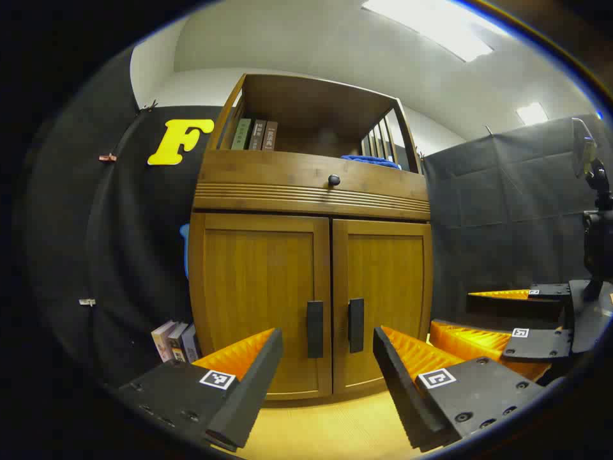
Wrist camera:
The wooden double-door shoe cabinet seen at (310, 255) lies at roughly 401 millimetres from the camera.
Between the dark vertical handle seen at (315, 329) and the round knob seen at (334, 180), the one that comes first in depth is the dark vertical handle.
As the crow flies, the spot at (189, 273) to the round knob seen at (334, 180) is 358 millimetres.
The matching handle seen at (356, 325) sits 364 millimetres from the camera.
